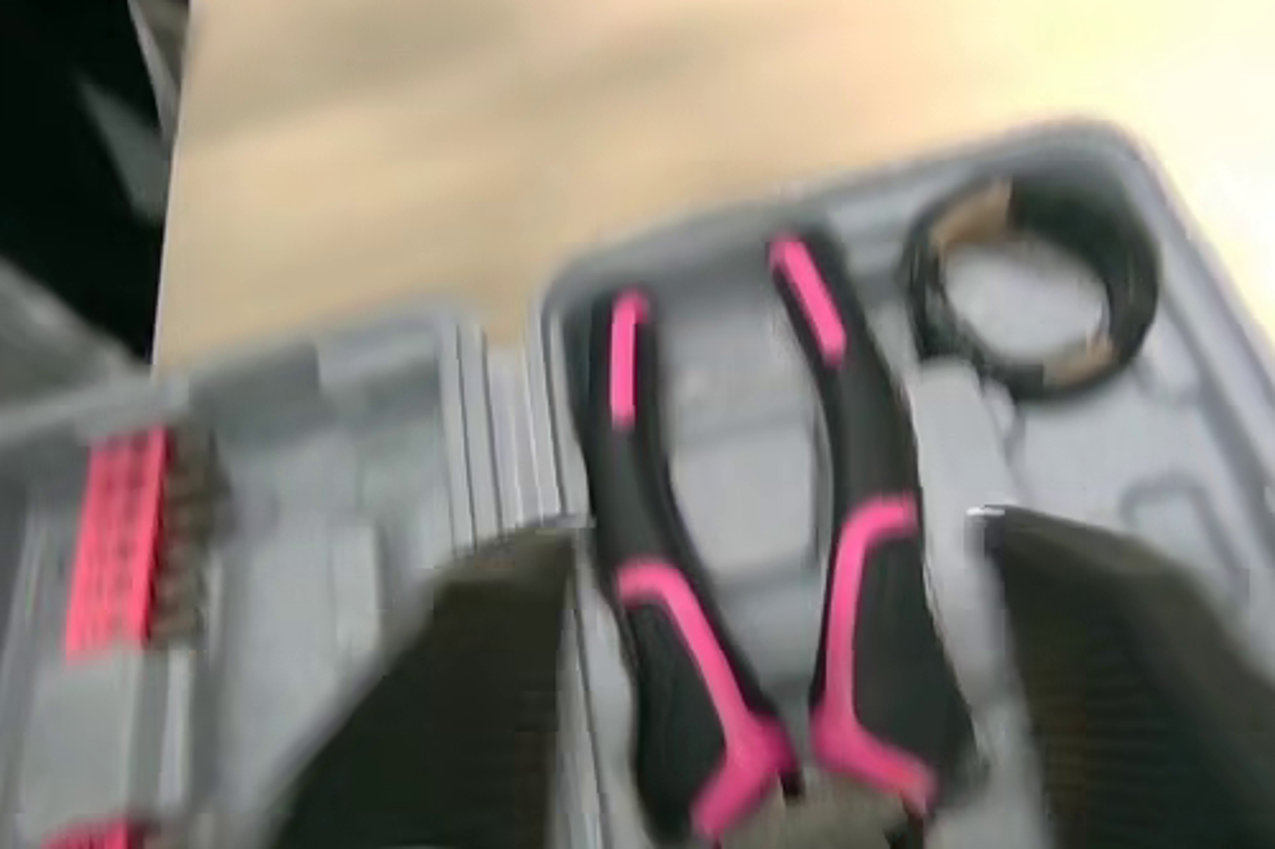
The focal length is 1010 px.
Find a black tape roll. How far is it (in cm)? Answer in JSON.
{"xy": [1082, 217], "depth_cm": 18.9}
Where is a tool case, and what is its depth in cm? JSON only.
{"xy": [386, 444], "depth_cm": 20.0}
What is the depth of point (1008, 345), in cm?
18.3
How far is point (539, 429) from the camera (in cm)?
18.5
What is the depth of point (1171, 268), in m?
0.178
